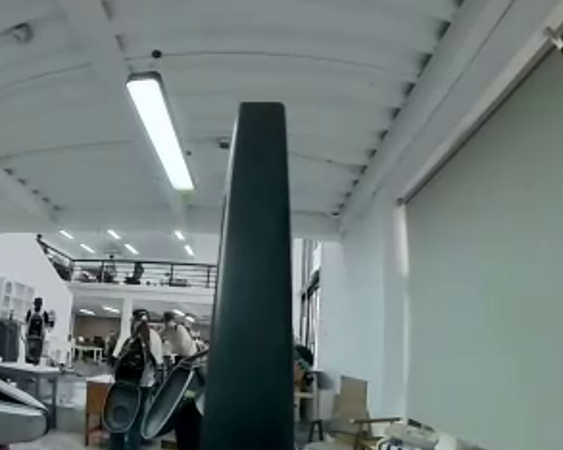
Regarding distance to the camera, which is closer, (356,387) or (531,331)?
(531,331)

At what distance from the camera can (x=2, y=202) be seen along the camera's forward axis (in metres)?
3.01

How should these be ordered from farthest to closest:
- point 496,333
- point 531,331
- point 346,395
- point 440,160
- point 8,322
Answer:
point 8,322 → point 346,395 → point 440,160 → point 496,333 → point 531,331

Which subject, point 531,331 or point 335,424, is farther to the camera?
point 335,424

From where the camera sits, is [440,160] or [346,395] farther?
[346,395]

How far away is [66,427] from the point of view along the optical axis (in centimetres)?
242.1

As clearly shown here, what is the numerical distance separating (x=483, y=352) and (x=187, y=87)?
2.44 m

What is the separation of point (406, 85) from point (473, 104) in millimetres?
515

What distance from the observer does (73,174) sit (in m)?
2.78

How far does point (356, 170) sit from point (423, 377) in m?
1.91

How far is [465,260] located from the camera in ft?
5.34

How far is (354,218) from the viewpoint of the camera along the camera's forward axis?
10.684ft

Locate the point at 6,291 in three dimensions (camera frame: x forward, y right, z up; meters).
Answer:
(4.135, -5.222, -0.877)

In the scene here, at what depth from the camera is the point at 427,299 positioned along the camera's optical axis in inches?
77.23

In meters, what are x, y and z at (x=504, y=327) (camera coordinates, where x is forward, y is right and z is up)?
(1.201, 1.129, -0.436)

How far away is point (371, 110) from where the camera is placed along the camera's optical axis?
214.7 cm

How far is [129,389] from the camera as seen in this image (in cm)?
209.1

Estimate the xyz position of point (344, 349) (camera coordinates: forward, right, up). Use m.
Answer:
(3.000, 0.734, -1.350)

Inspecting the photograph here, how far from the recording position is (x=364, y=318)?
2604 millimetres

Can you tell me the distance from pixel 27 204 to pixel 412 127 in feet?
13.22

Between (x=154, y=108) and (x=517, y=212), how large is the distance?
80.39 inches

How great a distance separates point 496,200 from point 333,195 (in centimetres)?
189.5

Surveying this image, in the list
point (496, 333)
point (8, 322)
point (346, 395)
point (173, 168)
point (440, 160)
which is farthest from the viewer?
point (8, 322)
